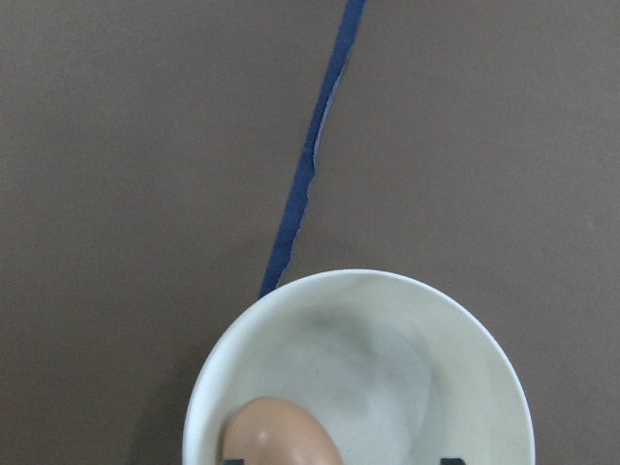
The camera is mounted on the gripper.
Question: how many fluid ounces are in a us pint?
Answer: 16 fluid ounces

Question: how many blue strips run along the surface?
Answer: just one

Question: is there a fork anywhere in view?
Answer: no, there isn't one

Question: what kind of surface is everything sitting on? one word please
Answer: table

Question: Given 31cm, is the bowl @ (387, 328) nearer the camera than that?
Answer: yes

